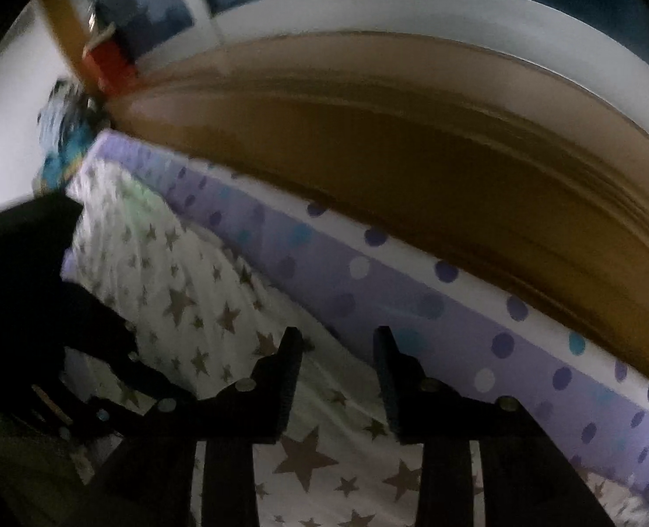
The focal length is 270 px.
is the camera less than 20cm away from the spot at pixel (366, 324)
Yes.
What's the depth of the spot at pixel (270, 487) in this frame? (Unit: cm) Use a full sentence.
Seen from the camera, the spot at pixel (270, 487) lies at a depth of 9.8cm.
Compute the depth difference, the spot at pixel (311, 209) minus the spot at pixel (543, 336). (Unit: cm) Use a full sentence.
The depth gap between the spot at pixel (543, 336) and the farther spot at pixel (311, 209) is 6.8cm.
How far does the camera sit from the spot at pixel (219, 358)? (Unit: cm) Use a full sentence.
The estimated depth of the spot at pixel (219, 358) from the camera is 13.4cm.
Let me know the depth of the spot at pixel (469, 276). (Unit: cm) Tell me briefly.
The spot at pixel (469, 276) sits 11.7cm from the camera.
In this image, is the spot at pixel (306, 269) over 9cm away from the camera?
Yes.
